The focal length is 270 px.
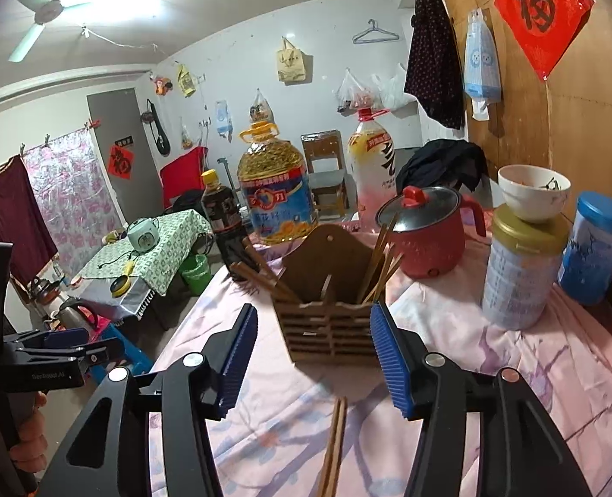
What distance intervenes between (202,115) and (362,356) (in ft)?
9.639

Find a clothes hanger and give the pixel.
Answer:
[375,35]

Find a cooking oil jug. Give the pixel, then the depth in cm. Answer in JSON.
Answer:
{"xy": [276, 192], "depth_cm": 58.6}

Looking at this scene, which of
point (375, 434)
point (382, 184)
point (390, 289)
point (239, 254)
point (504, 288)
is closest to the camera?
point (375, 434)

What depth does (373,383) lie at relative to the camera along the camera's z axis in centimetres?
32.9

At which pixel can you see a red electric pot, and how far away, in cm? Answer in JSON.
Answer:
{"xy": [427, 234], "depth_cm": 40.8}

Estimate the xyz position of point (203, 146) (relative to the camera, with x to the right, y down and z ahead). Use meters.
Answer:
(-1.150, -1.122, 2.644)

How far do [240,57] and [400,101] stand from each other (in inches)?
63.73

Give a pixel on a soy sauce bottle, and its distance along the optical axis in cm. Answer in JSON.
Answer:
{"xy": [222, 220], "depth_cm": 55.5}

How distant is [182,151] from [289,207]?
108.59 inches

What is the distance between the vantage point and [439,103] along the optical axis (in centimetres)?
97.5

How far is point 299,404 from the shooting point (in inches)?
12.78

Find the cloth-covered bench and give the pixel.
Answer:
(529, 379)

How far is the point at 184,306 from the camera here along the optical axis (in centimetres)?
186.0

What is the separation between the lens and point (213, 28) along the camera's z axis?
1827 millimetres

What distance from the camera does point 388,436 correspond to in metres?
0.255

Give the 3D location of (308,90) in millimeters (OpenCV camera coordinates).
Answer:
(14, -1491, 2189)

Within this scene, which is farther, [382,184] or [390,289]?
[382,184]

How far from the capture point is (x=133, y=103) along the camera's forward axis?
7.611 ft

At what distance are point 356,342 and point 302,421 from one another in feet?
0.432

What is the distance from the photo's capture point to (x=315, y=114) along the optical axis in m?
2.308

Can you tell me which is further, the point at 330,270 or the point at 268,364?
the point at 268,364
